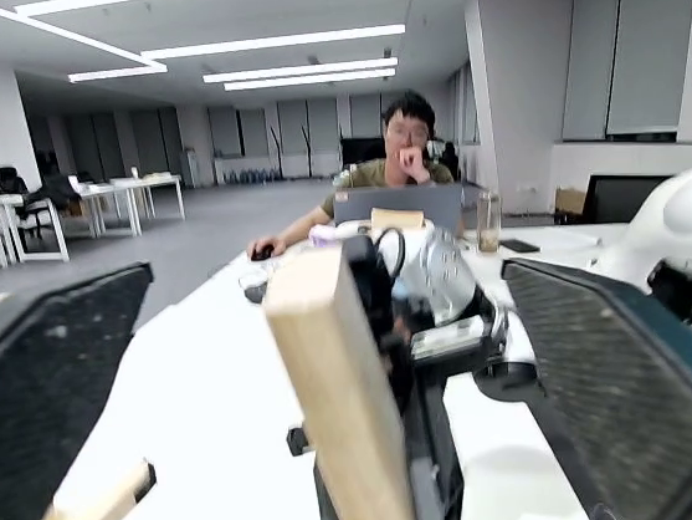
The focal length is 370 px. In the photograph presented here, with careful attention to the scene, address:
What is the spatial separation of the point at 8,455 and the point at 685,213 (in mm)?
416

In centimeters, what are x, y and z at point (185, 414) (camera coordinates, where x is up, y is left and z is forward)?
(-20.2, 20.9, 49.4)

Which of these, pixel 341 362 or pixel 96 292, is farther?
pixel 341 362

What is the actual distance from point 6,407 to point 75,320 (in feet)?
0.061

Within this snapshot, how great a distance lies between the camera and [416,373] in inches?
8.80

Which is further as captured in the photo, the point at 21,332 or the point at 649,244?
the point at 649,244

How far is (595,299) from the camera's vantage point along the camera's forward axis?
0.246 feet

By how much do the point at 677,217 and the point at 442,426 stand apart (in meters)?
0.274

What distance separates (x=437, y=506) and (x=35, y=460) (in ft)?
0.468

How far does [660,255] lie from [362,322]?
12.48 inches

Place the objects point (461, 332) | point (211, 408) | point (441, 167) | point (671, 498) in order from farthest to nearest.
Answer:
1. point (441, 167)
2. point (211, 408)
3. point (461, 332)
4. point (671, 498)

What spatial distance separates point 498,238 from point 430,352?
39.27 inches

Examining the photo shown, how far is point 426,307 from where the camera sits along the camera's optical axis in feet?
0.836

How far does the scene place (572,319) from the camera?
0.081 m

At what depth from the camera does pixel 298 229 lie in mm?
1217

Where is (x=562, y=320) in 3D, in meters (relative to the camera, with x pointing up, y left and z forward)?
(-0.013, -0.048, 0.084)

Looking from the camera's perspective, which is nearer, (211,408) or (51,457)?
(51,457)

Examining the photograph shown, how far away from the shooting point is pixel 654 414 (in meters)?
0.066

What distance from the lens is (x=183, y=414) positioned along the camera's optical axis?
49.5 centimetres

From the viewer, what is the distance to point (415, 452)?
0.172 metres

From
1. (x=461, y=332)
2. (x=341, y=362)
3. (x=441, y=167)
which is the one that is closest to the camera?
(x=341, y=362)

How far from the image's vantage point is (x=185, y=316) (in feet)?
2.606

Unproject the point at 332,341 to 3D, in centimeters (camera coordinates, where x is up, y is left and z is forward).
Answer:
(-2.3, 0.4, 10.7)
